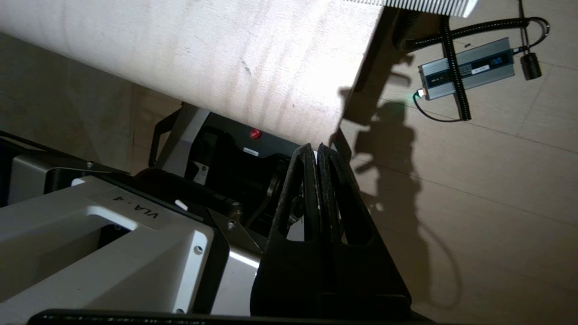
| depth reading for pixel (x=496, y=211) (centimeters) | 86.2 |
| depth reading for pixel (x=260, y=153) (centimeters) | 74.1 |
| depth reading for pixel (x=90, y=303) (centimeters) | 21.2 |
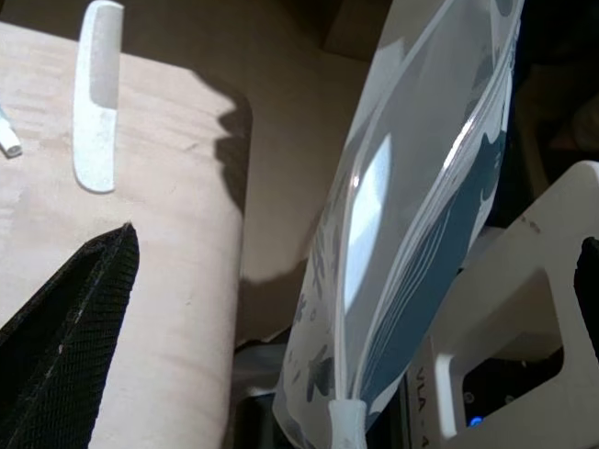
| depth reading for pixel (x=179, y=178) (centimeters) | 37.8 |
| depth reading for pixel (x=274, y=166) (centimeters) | 138.5 |
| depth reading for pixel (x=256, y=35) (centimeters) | 159.3 |
